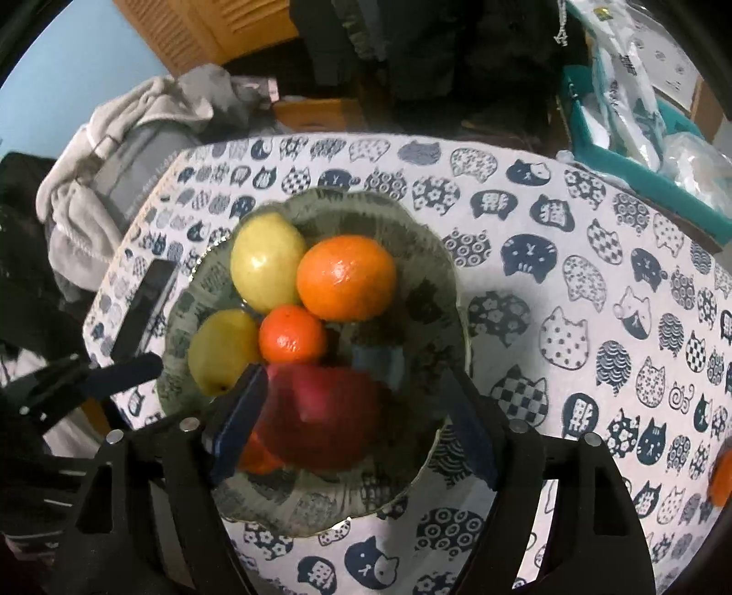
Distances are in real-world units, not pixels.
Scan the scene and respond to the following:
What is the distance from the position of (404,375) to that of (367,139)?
0.225 m

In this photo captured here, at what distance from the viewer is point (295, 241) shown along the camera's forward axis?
19.3cm

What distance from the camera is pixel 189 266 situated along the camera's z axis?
30.6 centimetres

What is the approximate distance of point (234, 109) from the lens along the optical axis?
56.3cm

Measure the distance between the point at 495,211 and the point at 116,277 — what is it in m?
0.528

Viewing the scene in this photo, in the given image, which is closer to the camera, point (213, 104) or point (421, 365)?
point (421, 365)

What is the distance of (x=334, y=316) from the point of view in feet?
0.577

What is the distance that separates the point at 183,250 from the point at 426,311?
0.312 meters

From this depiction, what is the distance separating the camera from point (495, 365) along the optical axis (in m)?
0.145

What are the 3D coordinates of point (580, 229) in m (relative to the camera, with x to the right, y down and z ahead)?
(0.166, -0.048, 0.153)

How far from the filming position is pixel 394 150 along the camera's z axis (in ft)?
0.790

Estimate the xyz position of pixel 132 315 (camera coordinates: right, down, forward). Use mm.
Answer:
(-298, 26, 296)

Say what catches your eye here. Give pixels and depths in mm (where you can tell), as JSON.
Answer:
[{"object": "dark patterned bowl", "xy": [430, 256], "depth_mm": 164}, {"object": "red apple", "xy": [320, 417]}, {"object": "orange fruit", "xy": [722, 476]}]

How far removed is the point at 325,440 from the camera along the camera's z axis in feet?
0.402

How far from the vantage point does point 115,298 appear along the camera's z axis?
332 millimetres

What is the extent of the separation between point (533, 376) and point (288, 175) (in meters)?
0.300

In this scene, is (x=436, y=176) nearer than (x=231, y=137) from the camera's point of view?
Yes

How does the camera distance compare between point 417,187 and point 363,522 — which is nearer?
point 363,522
